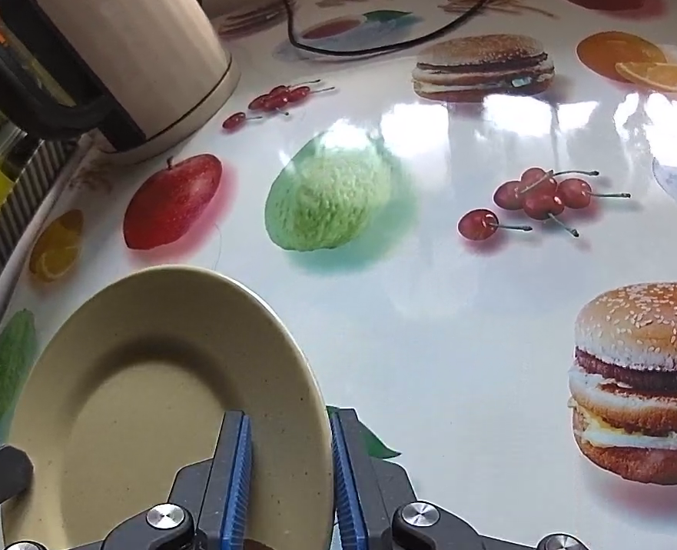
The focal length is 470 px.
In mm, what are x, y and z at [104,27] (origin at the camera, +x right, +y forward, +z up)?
(-154, 262, 173)

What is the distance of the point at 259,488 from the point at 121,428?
6.2 centimetres

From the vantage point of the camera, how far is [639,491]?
13.2cm

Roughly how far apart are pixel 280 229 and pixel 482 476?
0.534ft

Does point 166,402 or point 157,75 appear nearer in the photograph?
point 166,402

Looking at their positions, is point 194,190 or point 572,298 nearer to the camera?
point 572,298

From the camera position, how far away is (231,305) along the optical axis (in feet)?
0.460

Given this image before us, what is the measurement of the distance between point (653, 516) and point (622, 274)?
100 mm

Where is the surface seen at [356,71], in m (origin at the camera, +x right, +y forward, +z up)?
(0.015, 0.317, 0.146)

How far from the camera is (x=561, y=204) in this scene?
8.07 inches

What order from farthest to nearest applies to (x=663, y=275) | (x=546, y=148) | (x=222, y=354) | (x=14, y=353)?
(x=14, y=353)
(x=546, y=148)
(x=663, y=275)
(x=222, y=354)

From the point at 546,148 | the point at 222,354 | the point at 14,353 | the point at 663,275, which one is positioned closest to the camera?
the point at 222,354

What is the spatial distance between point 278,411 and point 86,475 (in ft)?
0.279

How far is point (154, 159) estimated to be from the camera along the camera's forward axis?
13.63 inches

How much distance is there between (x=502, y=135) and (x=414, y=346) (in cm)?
12.9

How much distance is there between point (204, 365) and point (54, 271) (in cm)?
25.2

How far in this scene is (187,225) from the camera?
285 millimetres

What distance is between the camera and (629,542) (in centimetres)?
12.3

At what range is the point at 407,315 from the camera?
20.3 centimetres

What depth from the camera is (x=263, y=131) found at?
0.313 m

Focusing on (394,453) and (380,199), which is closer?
(394,453)

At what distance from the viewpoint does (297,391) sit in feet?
0.394

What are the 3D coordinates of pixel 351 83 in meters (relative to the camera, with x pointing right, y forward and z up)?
(0.011, 0.309, 0.133)
